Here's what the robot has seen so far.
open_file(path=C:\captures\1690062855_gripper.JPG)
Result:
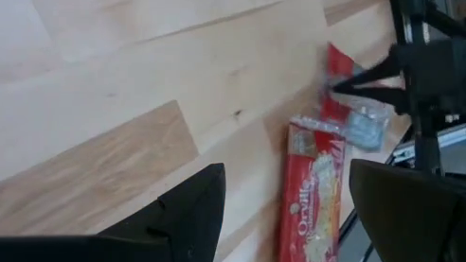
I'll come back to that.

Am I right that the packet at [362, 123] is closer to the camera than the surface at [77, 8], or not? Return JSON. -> {"value": false}
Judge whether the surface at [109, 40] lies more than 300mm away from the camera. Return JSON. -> {"value": false}
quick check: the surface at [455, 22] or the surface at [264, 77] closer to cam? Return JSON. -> {"value": "surface at [264, 77]"}
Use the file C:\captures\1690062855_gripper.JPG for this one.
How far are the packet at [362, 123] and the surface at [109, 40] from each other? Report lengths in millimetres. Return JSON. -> {"value_mm": 307}
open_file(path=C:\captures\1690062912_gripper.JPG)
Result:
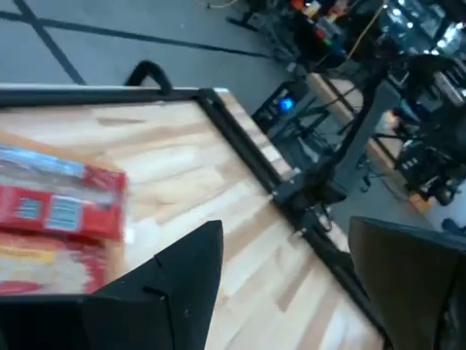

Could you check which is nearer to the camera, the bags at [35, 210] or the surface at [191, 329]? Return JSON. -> {"value": "surface at [191, 329]"}
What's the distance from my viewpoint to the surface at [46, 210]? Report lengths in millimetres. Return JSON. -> {"value_mm": 358}
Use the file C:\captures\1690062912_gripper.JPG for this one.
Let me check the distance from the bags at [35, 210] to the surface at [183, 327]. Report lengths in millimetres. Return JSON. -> {"value_mm": 343}
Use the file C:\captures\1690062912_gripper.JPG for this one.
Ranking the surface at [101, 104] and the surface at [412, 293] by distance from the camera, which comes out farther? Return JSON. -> {"value": "surface at [101, 104]"}
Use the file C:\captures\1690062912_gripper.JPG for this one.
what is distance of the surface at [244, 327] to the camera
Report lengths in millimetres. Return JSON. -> {"value_mm": 510}
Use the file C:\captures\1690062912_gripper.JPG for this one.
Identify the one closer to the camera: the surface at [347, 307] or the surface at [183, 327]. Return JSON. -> {"value": "surface at [183, 327]"}
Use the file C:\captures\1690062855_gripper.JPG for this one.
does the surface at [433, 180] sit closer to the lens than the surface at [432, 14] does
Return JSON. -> {"value": true}
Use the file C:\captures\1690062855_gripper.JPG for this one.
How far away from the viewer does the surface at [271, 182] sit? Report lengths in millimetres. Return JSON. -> {"value_mm": 321}
